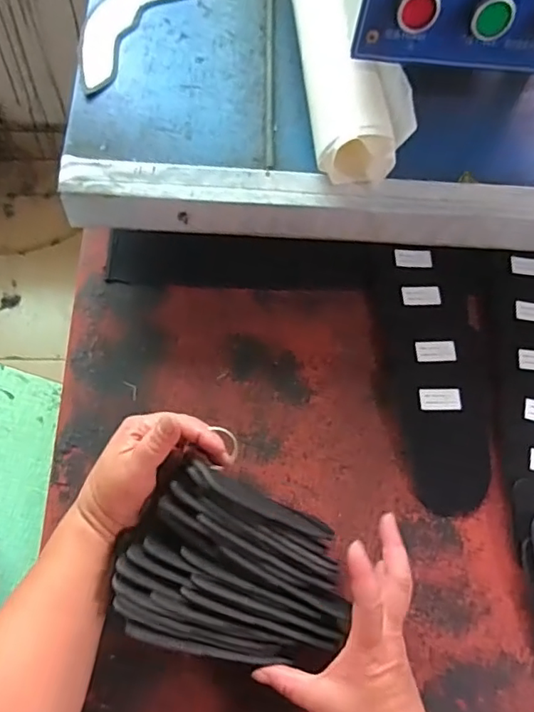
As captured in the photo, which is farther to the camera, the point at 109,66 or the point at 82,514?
the point at 109,66

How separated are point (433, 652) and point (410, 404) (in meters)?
0.220

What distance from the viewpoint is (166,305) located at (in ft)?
1.884

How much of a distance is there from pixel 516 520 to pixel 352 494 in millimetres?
148

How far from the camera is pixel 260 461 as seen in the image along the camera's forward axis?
52.5 centimetres

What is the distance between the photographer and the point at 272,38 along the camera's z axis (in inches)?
21.56

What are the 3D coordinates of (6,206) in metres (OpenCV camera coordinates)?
(-0.716, -0.407, 1.494)

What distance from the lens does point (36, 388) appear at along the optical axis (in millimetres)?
603

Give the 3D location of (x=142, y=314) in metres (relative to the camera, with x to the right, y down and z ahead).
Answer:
(-0.129, -0.042, 0.568)

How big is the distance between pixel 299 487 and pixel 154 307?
0.763ft

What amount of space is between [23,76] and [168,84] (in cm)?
104.4

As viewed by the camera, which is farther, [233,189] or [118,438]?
[233,189]

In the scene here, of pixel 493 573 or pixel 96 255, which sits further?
pixel 96 255

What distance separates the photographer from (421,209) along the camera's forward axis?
0.498m

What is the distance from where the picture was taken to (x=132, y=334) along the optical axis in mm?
558

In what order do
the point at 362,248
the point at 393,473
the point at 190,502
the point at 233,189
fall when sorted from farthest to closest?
1. the point at 362,248
2. the point at 393,473
3. the point at 233,189
4. the point at 190,502

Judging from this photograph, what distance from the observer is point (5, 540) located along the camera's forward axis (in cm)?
53.9

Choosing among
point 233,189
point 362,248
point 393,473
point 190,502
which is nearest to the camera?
point 190,502

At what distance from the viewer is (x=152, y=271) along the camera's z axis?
1.982 ft

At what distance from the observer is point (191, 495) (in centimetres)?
41.1

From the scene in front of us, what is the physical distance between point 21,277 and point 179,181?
112.6cm

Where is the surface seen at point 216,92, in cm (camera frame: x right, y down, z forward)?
(-4.8, -24.2, 52.1)

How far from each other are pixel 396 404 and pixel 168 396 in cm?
22.4
